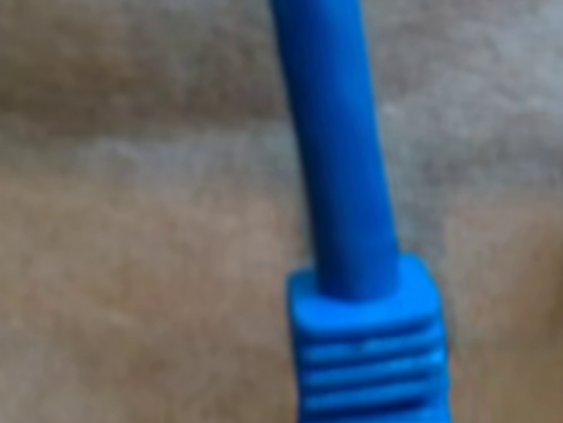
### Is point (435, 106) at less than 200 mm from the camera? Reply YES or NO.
YES

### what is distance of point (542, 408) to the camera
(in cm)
11.5 cm

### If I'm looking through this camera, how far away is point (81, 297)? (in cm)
11.1 cm

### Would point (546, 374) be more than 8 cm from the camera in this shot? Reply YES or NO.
YES

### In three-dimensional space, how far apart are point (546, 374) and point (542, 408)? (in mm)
4 mm

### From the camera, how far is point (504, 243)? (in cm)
10.8 cm

